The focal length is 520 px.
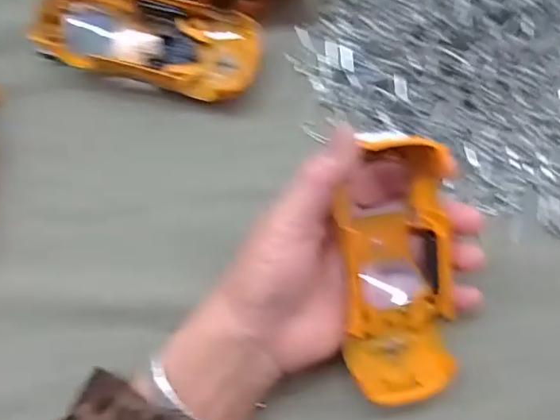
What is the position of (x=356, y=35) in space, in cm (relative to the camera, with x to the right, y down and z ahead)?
(4.7, -10.8, 32.0)

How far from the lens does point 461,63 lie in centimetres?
30.2

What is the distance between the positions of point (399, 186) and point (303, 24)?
0.434 feet

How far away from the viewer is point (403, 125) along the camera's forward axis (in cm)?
30.1

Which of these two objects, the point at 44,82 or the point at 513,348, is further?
the point at 44,82

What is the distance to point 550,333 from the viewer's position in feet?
0.92

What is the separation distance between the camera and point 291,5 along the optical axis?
333 millimetres

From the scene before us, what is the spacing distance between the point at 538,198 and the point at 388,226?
0.313 feet

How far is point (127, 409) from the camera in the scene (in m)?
0.24

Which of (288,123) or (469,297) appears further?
(288,123)

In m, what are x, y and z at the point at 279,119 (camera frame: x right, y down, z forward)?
(0.000, -0.057, 0.325)

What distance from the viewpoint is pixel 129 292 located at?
0.31 m

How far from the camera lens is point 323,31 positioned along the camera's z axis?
0.33 metres

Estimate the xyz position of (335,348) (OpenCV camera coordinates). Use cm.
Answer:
(2.8, 7.0, 26.3)

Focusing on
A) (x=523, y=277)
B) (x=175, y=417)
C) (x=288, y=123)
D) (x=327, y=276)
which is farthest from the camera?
(x=288, y=123)

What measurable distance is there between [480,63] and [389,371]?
7.26 inches

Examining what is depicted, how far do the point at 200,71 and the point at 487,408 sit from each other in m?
0.25

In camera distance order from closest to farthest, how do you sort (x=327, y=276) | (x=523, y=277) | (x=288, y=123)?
(x=327, y=276)
(x=523, y=277)
(x=288, y=123)

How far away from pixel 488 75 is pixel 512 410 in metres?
0.19

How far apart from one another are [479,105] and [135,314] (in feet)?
0.77

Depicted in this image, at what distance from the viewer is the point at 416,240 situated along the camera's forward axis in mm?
277

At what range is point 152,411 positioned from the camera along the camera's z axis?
23.7cm

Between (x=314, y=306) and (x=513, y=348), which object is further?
(x=513, y=348)
